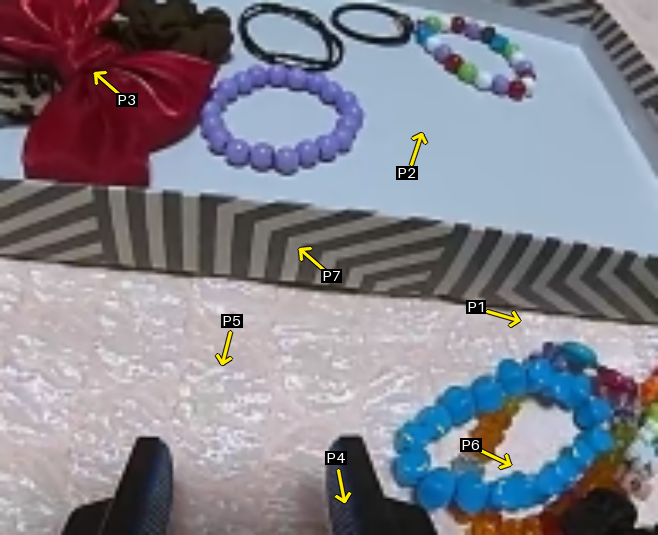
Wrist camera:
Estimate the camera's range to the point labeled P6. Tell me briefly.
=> 7 inches, roughly.
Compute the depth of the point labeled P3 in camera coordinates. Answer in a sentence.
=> It's about 8 inches away.
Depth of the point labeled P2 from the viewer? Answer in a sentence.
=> Its depth is about 10 inches.
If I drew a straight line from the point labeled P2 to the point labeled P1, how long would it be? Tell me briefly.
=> Estimated: 4 inches.
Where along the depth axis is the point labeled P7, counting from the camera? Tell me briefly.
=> 7 inches or so.
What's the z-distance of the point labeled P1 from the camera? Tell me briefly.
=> Looks like 8 inches.
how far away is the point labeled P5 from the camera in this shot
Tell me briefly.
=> Around 7 inches.
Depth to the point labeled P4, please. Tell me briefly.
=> Maybe 4 inches.
